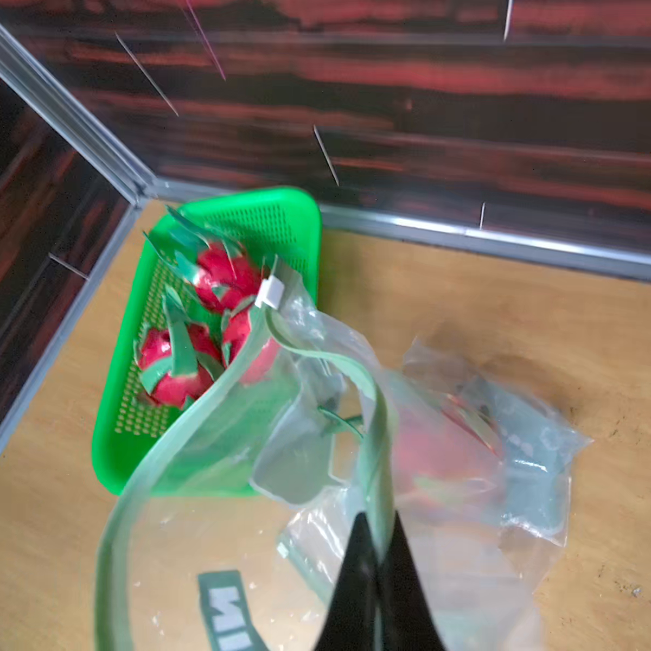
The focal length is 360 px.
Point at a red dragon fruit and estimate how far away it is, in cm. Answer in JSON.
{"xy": [179, 356], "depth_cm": 40.1}
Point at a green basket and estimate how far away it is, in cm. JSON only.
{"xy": [273, 220], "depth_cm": 54.0}
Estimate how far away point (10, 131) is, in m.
0.561
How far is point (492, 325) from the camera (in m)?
0.487
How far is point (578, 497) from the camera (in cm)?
39.9
